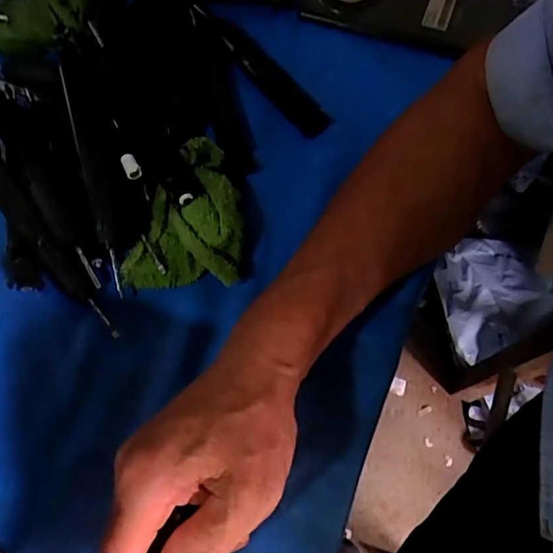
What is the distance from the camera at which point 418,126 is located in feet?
1.008

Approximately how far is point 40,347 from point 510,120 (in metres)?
0.318

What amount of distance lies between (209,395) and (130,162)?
0.560ft

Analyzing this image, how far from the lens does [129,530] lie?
21.8 centimetres

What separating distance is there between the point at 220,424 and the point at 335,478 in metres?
0.099

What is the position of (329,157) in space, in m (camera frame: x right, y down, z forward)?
(0.040, -0.090, 0.371)

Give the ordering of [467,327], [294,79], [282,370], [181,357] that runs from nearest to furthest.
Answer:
[282,370], [181,357], [294,79], [467,327]

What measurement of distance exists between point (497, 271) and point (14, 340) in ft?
2.953

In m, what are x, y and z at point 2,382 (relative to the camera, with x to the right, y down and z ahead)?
(-0.176, 0.068, 0.308)

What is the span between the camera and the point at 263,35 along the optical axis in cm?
40.3

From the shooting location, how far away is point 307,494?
0.283 m

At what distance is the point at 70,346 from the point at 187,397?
108 millimetres

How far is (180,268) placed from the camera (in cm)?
33.0

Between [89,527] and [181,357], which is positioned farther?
[181,357]

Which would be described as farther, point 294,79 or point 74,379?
point 294,79

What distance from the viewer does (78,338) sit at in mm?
312

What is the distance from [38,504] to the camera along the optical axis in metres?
0.280

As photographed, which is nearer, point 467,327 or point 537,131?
point 537,131

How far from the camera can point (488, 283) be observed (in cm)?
96.6

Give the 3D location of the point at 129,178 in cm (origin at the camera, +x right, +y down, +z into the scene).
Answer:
(-9.9, -6.6, 32.6)

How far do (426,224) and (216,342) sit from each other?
0.498 ft

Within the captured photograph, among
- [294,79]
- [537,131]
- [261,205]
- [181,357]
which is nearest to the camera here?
[537,131]

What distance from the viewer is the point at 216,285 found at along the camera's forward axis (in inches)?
12.88
